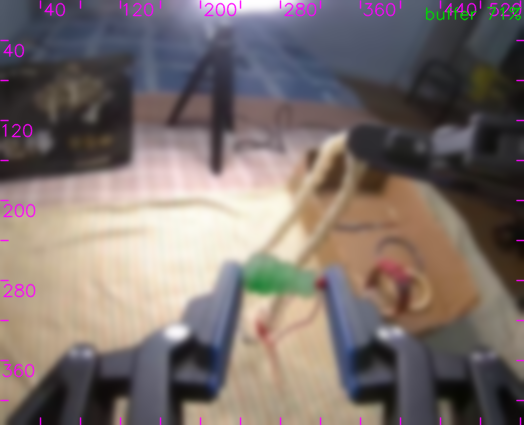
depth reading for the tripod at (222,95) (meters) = 0.40
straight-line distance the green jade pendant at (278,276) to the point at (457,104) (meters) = 2.74
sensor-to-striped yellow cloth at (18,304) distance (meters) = 0.23
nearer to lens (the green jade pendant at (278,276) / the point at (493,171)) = point at (493,171)
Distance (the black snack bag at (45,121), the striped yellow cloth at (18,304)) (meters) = 0.21
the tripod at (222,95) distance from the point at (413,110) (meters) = 1.87
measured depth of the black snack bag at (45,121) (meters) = 0.31
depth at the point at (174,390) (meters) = 0.07
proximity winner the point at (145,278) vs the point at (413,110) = point at (145,278)
